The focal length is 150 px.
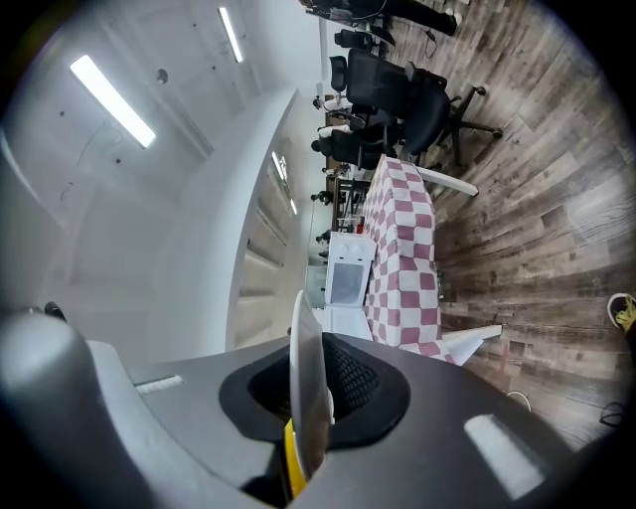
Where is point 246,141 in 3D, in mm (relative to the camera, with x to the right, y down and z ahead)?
(-1335, -2157, 2215)

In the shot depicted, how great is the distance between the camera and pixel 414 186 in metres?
0.640

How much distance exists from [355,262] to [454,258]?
2.897ft

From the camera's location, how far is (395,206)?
61.6 centimetres

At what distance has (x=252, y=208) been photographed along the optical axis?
1.999 meters

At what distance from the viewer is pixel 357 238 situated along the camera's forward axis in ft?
2.676

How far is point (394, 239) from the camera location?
23.06 inches

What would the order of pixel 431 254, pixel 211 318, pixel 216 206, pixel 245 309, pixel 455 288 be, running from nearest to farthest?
pixel 431 254 < pixel 455 288 < pixel 211 318 < pixel 216 206 < pixel 245 309

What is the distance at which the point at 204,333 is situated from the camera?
5.034 feet

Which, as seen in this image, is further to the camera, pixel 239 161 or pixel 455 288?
pixel 239 161

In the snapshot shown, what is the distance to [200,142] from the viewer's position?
1.900m

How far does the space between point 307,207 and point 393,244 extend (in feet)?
18.337

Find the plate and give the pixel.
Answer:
(306, 368)

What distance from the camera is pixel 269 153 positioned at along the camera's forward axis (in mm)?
2220

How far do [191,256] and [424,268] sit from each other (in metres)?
2.581

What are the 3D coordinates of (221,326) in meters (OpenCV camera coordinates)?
(-1.193, 0.838, 1.548)

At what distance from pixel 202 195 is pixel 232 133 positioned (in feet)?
5.206

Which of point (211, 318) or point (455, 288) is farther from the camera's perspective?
point (211, 318)
